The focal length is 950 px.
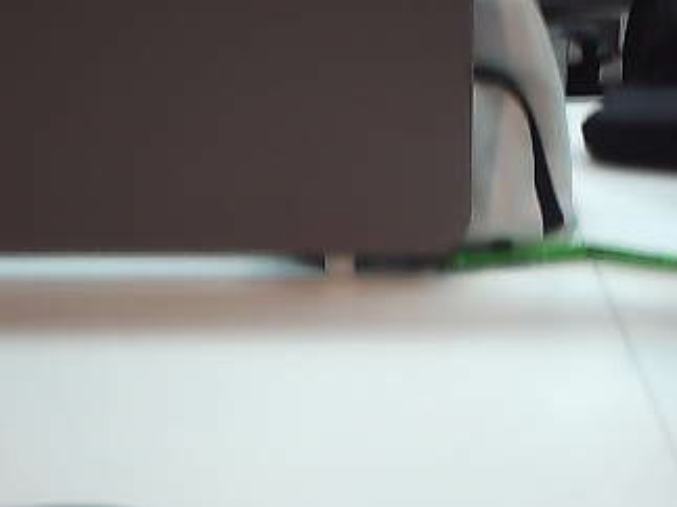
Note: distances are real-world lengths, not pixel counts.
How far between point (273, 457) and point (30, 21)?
0.376m

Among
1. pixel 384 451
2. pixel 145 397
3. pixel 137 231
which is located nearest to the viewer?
pixel 384 451

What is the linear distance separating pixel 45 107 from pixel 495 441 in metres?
0.416

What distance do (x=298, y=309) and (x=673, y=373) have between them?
10.34 inches

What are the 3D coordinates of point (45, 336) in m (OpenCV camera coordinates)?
(-0.203, 0.057, 0.666)

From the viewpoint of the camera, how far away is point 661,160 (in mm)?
1008

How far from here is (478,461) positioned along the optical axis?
0.493 metres

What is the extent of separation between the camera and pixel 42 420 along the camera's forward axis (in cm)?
55.3

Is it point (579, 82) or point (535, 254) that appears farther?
point (579, 82)

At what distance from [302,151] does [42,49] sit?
0.200 meters

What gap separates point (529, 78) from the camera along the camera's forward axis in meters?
0.749

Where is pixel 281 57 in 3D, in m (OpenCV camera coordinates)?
(-0.040, -0.139, 0.677)

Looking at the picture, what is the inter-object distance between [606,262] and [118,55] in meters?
0.408

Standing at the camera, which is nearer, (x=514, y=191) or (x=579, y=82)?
(x=514, y=191)

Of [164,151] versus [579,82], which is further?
[579,82]

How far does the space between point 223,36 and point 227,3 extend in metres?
0.024

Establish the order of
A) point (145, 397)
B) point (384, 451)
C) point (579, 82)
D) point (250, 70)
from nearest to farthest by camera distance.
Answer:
point (384, 451)
point (145, 397)
point (250, 70)
point (579, 82)

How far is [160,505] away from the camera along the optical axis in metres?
0.468

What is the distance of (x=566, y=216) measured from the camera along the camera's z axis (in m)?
0.779

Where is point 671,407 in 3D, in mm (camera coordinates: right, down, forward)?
(189, 87, 537)

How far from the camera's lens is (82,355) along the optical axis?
0.634 m

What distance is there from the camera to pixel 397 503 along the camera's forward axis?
0.462 m

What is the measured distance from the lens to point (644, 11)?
3062mm
